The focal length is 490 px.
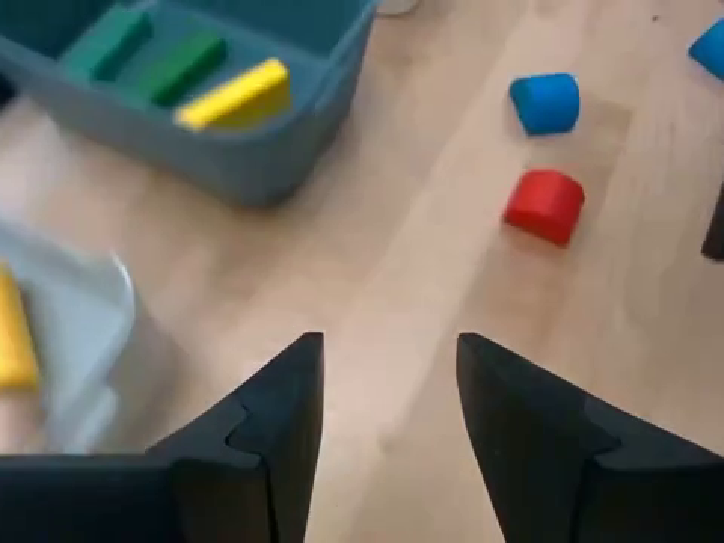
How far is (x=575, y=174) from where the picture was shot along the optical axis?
295 millimetres

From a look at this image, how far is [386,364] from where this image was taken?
24.1 cm

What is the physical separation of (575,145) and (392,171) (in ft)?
0.377

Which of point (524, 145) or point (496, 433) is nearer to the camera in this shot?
point (496, 433)

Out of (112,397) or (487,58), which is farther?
(487,58)

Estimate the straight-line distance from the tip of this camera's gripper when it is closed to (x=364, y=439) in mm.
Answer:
130

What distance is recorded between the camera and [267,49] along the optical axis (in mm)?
318

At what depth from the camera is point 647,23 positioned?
35.3 cm

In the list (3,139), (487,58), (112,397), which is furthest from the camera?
(487,58)

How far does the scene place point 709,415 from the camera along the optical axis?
0.240 m

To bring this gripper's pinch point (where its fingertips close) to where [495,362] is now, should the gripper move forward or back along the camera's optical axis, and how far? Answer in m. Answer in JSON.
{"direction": "back", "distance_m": 0.022}

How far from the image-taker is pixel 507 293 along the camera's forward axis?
0.856 ft

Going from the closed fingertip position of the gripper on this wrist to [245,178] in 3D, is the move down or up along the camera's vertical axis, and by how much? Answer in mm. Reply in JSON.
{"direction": "up", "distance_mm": 66}

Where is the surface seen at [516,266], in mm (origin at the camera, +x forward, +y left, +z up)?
(268, -83, 3)

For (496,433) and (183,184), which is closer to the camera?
(496,433)

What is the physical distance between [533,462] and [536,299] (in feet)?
0.661

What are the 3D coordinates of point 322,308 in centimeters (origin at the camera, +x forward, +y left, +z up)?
(25.1, 2.1, -1.9)

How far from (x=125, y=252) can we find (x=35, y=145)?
0.097 meters

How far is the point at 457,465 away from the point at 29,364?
196 mm

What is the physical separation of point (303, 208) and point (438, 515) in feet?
0.551

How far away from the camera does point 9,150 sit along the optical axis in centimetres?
27.9

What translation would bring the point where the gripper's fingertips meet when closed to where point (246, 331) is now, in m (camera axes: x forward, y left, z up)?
(0.134, 0.064, -0.010)

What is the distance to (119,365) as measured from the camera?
0.186 meters

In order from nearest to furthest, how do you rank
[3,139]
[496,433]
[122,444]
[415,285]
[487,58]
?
[496,433]
[122,444]
[415,285]
[3,139]
[487,58]

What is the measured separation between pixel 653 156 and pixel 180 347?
29.6cm

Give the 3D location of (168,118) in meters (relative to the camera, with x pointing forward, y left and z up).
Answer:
(0.198, 0.080, 0.063)

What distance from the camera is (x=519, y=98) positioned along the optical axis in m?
0.305
